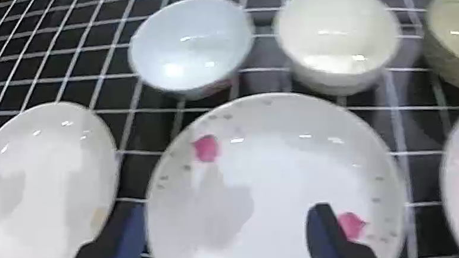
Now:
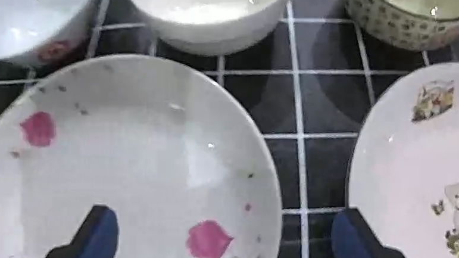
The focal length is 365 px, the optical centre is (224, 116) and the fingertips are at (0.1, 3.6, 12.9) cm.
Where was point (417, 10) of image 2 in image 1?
out of view
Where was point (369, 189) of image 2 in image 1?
[452, 190]
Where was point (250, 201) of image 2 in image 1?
[378, 196]
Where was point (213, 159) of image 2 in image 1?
[349, 169]
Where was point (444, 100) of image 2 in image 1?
out of view
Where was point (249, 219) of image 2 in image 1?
[379, 208]
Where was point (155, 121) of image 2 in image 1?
[302, 142]
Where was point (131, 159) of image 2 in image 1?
[283, 170]
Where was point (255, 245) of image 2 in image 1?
[384, 225]
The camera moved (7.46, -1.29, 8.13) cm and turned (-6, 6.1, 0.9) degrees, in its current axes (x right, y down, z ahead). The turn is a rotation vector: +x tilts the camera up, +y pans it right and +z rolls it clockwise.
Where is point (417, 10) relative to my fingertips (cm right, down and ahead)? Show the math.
Same point in image 1: out of view, so can't triangulate
Estimated depth ≈ 25.1 cm
Right of the camera ≈ 15.2 cm
Down from the camera ≈ -8.4 cm
Offset = (right, down, depth) − fingertips = (15.2, -8.4, 25.1) − (0.1, 3.6, 12.9) = (15.1, -12.0, 12.2) cm
Between the fingers? no
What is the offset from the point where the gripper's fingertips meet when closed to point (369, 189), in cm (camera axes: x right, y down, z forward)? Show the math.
Same point in image 1: (452, 190)
Lens distortion: too large to triangulate
Estimated depth ≈ 17.6 cm
Right of the camera ≈ 7.5 cm
Down from the camera ≈ 3.8 cm
Offset = (right, down, depth) − fingertips = (7.5, 3.8, 17.6) − (0.1, 3.6, 12.9) = (7.4, 0.2, 4.7) cm
Between the fingers? no
